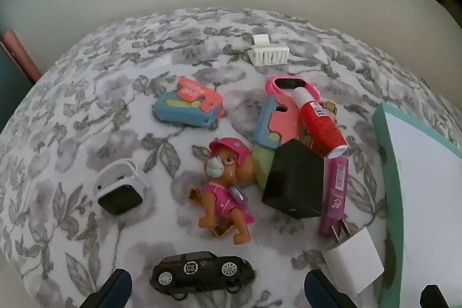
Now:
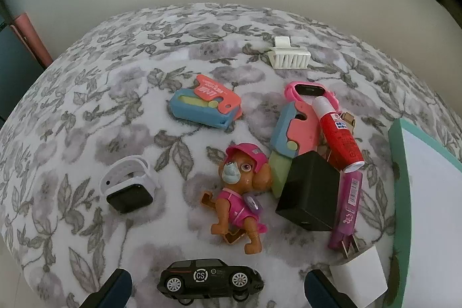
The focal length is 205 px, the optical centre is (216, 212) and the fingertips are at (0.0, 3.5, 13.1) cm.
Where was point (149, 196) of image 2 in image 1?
[139, 196]
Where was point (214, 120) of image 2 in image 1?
[198, 119]
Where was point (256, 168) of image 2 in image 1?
[238, 160]
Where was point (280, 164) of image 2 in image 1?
[263, 156]
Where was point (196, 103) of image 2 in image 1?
[179, 105]
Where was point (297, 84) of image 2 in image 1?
[276, 78]
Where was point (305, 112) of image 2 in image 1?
[285, 104]
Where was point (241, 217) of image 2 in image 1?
[227, 209]
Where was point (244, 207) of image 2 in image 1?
[230, 199]
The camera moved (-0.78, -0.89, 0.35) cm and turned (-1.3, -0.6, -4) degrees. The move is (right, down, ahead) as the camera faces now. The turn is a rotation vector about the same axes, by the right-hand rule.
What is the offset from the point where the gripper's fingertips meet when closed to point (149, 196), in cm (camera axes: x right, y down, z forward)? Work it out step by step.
Match in image 1: (139, 196)
Lens distortion: small
With the camera's turn undone = (139, 196) rotated by (1.3, 0.6, 4) degrees = (143, 186)
Shift in y = 186 - 196 = -10 px
Pixels from centre = 186 - 212 = -26 px
Depth = (focal length * move down - pixels from centre * move ahead) / shift = (205 * (-0.89) - (-26) * 0.35) / (-10) = (-182.45 - (-9.1)) / (-10) = -173.35 / (-10) = 17.3 cm
Right of the camera: about -5.9 cm
Down from the camera: about -1.4 cm
From the fingertips = (right, down, depth) - fingertips = (-5.9, -1.4, 17.3) - (0.0, 3.5, 13.1) = (-5.9, -4.9, 4.2) cm
Between the fingers? no
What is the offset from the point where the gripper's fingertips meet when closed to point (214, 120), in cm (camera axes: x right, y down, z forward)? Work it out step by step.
Match in image 1: (198, 119)
Lens distortion: small
With the camera's turn undone = (198, 119) rotated by (1.3, 0.6, 4) degrees = (207, 112)
Shift in y = 112 - 120 = -8 px, too small to triangulate
Depth: about 18.2 cm
Right of the camera: about -0.2 cm
Down from the camera: about -8.8 cm
From the fingertips = (right, down, depth) - fingertips = (-0.2, -8.8, 18.2) - (0.0, 3.5, 13.1) = (-0.2, -12.3, 5.1) cm
Between the fingers? no
